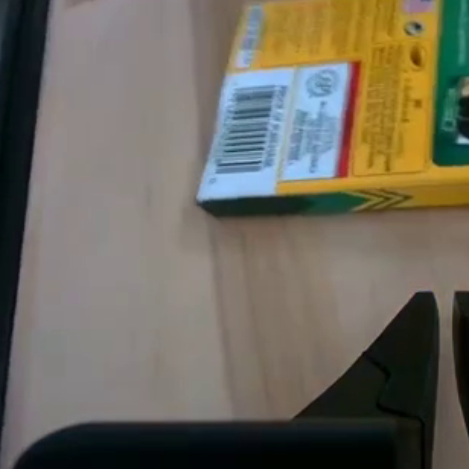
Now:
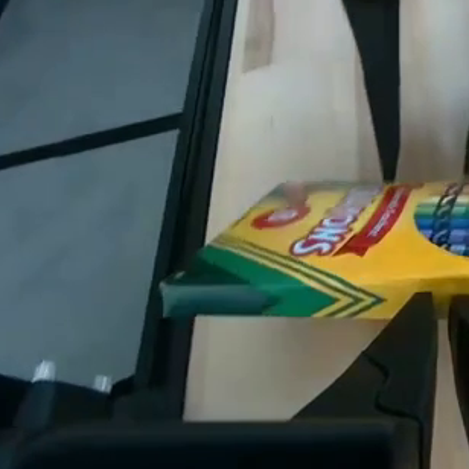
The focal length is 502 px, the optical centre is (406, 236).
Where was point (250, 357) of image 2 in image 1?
[131, 275]
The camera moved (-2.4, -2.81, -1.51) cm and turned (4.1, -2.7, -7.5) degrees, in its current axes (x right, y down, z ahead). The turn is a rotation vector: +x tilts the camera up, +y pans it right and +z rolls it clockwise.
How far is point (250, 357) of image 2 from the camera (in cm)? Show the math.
In image 1: (131, 275)
Lens distortion: small
Corrected for the turn = (131, 275) rotated by (-4.1, 2.7, 7.5) degrees = (155, 276)
Shift in x = 155 - 250 = -95 px
Pixels from centre = 155 - 406 = -251 px
Depth = (focal length * move right - pixels from centre * move ahead) / shift = (502 * (-2.4) - (-251) * (-1.51)) / (-95) = (-1204.8 - 379.01) / (-95) = -1583.81 / (-95) = 16.7 cm
